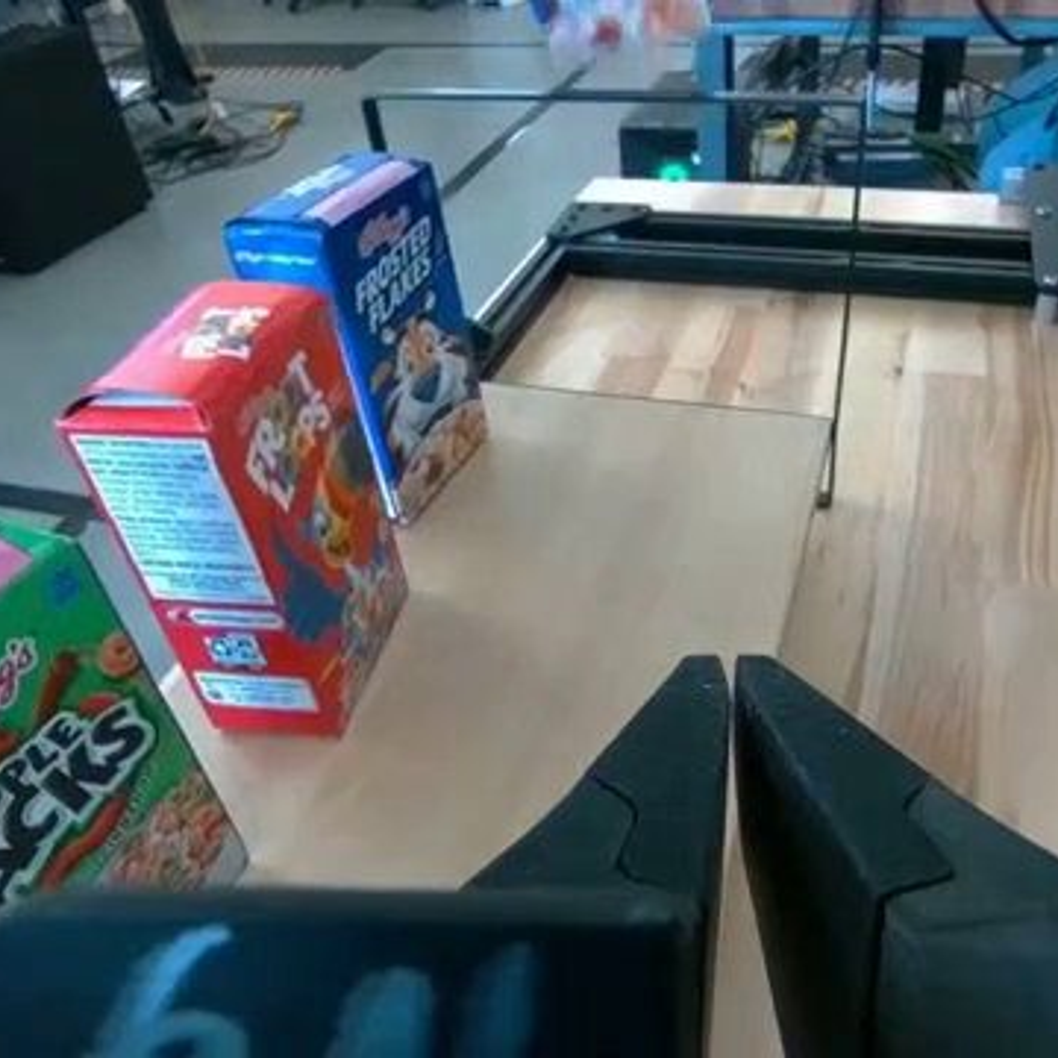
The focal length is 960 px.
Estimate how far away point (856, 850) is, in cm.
6.4
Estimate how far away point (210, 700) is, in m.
0.294
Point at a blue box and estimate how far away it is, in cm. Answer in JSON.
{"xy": [345, 236], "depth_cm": 31.6}
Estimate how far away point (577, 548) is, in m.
0.366
